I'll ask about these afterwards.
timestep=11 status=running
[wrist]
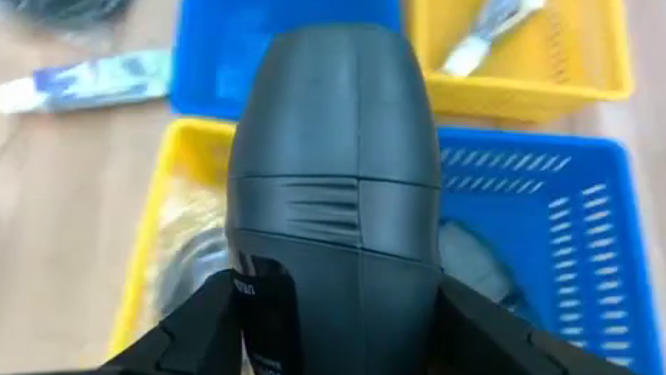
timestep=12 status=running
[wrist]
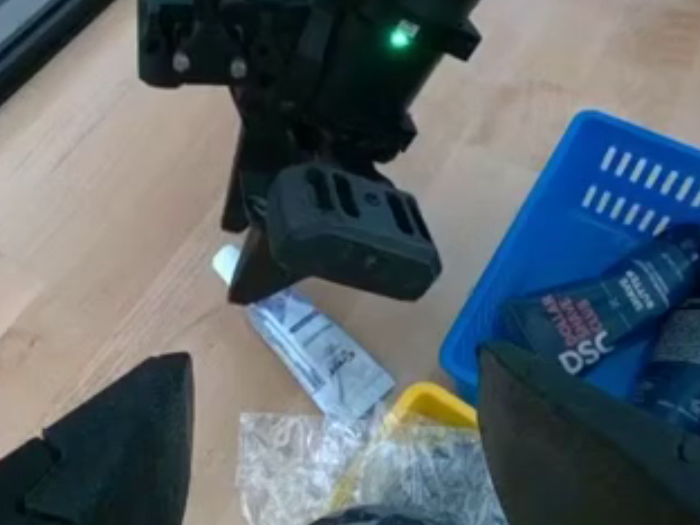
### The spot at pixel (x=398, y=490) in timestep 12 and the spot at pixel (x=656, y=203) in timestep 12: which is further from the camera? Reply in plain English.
Looking at the spot at pixel (x=398, y=490) in timestep 12 and the spot at pixel (x=656, y=203) in timestep 12, the one further back is the spot at pixel (x=656, y=203) in timestep 12.

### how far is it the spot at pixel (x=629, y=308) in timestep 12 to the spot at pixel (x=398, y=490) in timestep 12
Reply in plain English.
The vector from the spot at pixel (x=629, y=308) in timestep 12 to the spot at pixel (x=398, y=490) in timestep 12 has a length of 15.5 cm.

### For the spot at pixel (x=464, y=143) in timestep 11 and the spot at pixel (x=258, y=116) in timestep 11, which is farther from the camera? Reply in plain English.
Comparing the spot at pixel (x=464, y=143) in timestep 11 with the spot at pixel (x=258, y=116) in timestep 11, the object at greater depth is the spot at pixel (x=464, y=143) in timestep 11.

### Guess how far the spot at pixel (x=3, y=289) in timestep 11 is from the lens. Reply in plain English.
The scene depth at the spot at pixel (x=3, y=289) in timestep 11 is 22.8 cm.

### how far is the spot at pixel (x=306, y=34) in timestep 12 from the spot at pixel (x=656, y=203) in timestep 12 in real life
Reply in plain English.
Measured point to point, the spot at pixel (x=656, y=203) in timestep 12 and the spot at pixel (x=306, y=34) in timestep 12 are 20.0 cm apart.

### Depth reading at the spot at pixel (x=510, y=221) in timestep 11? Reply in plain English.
The camera's distance to the spot at pixel (x=510, y=221) in timestep 11 comes out to 27.9 cm.

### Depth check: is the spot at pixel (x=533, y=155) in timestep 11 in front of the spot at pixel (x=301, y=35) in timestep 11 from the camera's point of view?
No

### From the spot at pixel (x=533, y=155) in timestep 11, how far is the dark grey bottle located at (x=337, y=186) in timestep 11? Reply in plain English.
Straight-line distance, the spot at pixel (x=533, y=155) in timestep 11 to the dark grey bottle located at (x=337, y=186) in timestep 11: 19.2 cm.

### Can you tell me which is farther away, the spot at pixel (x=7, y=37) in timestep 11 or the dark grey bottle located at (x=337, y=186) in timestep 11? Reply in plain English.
Between the spot at pixel (x=7, y=37) in timestep 11 and the dark grey bottle located at (x=337, y=186) in timestep 11, the greater distance from the camera belongs to the spot at pixel (x=7, y=37) in timestep 11.

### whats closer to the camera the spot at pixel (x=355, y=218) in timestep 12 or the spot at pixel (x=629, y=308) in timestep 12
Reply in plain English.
Of the spot at pixel (x=355, y=218) in timestep 12 and the spot at pixel (x=629, y=308) in timestep 12, the shallower in depth is the spot at pixel (x=355, y=218) in timestep 12.

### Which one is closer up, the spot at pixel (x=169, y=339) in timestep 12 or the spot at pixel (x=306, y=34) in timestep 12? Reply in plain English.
Looking at the spot at pixel (x=169, y=339) in timestep 12 and the spot at pixel (x=306, y=34) in timestep 12, what sits nearer the lens is the spot at pixel (x=306, y=34) in timestep 12.

